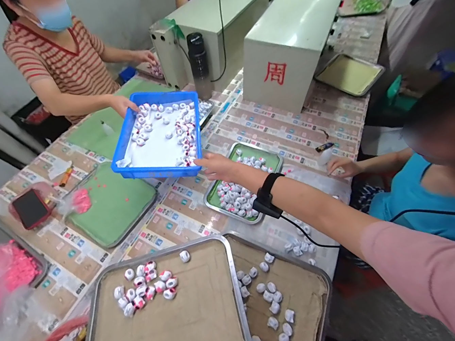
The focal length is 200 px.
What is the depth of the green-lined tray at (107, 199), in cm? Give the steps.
Edges: (142, 179), (93, 240)
Actual size ≈ 28.3 cm
Apparent size = √((142 - 93)² + (240 - 179)²) = 78 px
Distance from the camera = focal length · actual size / apparent size = 200 · 28.3 / 78 = 72.6 cm
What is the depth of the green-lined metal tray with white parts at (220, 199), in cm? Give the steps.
Edges: (257, 146), (231, 217)
Actual size ≈ 28.2 cm
Apparent size = √((257 - 231)² + (217 - 146)²) = 76 px
Distance from the camera = focal length · actual size / apparent size = 200 · 28.2 / 76 = 74.2 cm
